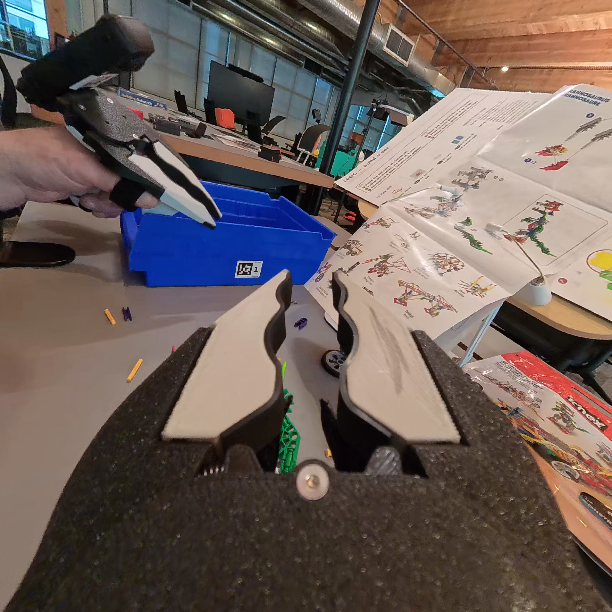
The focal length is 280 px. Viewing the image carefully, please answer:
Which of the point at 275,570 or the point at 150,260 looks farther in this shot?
the point at 150,260

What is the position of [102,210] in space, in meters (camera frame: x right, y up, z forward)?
(-0.231, 0.108, 0.326)

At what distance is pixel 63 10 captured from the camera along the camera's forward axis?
3279 mm

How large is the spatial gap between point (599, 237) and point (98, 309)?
0.515 m

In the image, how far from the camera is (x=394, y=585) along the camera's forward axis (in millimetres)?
40

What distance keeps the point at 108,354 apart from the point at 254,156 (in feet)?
2.446

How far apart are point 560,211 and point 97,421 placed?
465 millimetres

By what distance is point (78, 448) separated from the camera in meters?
0.199

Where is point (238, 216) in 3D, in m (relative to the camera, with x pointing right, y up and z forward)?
(-0.136, 0.183, 0.575)

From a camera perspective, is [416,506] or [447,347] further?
[447,347]

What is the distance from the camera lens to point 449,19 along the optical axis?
4378 mm

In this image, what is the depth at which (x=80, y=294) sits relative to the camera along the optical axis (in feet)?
1.081

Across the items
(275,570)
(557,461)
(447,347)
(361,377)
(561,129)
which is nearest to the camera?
(275,570)

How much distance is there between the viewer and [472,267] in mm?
266

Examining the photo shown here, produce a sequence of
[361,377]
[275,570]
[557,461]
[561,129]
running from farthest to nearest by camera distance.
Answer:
[561,129] → [557,461] → [361,377] → [275,570]

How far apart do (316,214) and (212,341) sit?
4.165ft

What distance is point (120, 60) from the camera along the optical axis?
0.768 feet

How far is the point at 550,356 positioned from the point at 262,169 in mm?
1340

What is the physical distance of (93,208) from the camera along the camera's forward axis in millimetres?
323

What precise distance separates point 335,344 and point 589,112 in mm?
413

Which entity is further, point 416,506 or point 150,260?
point 150,260

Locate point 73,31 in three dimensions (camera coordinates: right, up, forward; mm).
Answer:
(-3394, 4025, 4179)

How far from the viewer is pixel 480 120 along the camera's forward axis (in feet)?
1.319
